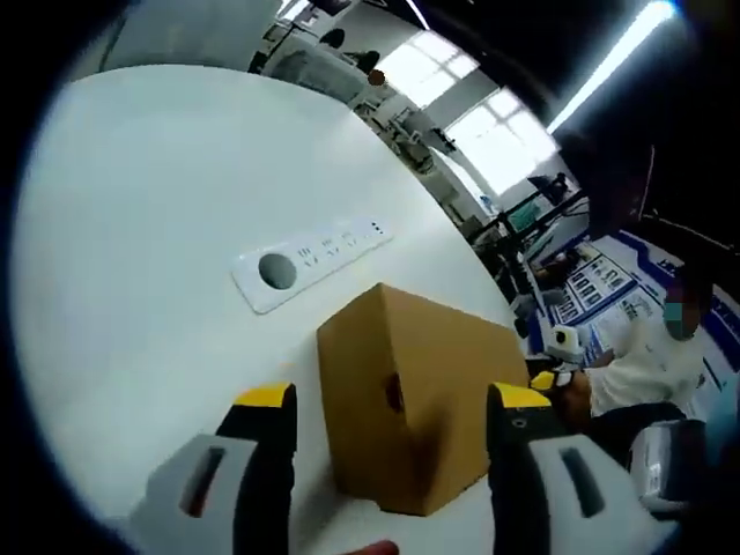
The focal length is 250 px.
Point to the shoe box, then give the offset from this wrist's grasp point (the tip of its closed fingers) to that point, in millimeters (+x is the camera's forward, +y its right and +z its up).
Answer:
(405, 411), offset (-2, 13, -23)

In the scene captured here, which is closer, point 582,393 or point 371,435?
point 371,435

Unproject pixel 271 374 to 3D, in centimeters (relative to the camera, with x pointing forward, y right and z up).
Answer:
(16.7, -9.1, -7.4)

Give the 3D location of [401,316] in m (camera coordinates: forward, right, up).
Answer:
(0.164, 0.010, -0.024)

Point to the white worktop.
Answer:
(139, 231)

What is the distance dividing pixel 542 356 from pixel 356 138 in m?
0.695

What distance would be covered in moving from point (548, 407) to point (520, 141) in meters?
5.262

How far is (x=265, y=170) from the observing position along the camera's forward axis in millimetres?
275

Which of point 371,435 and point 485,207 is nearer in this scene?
point 371,435

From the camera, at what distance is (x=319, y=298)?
24.4cm

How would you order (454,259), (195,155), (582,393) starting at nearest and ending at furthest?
(195,155), (582,393), (454,259)

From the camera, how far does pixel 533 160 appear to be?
3752 millimetres

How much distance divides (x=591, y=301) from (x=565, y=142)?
316.3 centimetres

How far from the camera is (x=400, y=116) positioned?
13.088 ft

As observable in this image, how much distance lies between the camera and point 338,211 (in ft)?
1.144

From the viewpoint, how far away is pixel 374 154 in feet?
2.041

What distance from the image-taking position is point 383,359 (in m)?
0.145

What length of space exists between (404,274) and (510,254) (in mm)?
693

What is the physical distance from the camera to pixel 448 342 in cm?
18.8
